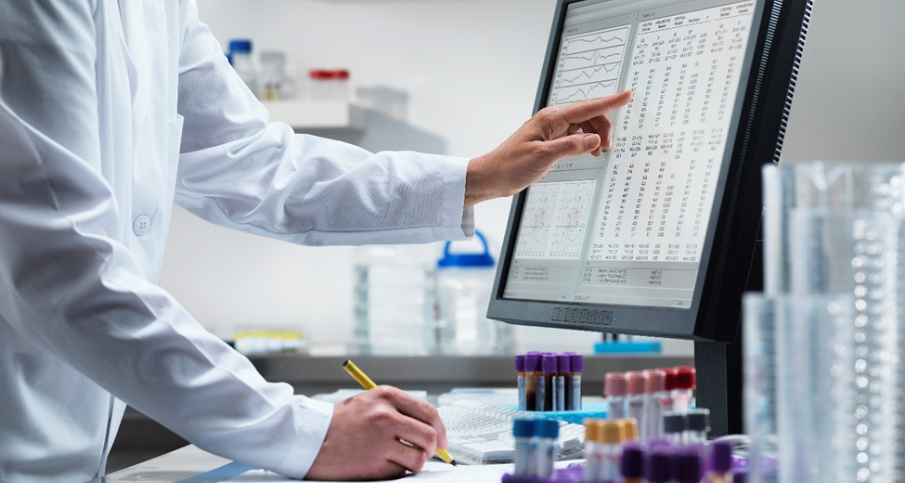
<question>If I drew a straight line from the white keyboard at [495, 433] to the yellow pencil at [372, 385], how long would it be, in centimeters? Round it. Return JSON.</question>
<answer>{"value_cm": 16}</answer>
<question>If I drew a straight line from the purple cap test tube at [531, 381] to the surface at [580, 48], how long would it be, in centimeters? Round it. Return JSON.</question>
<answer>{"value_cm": 40}</answer>
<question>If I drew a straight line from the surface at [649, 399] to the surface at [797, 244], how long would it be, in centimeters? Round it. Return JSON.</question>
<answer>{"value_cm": 23}</answer>
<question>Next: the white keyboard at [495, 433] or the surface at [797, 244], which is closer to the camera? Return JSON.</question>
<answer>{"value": "surface at [797, 244]"}</answer>
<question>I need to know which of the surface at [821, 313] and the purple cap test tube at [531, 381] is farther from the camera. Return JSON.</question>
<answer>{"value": "purple cap test tube at [531, 381]"}</answer>
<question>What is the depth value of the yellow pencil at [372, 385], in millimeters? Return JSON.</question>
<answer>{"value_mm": 1542}</answer>
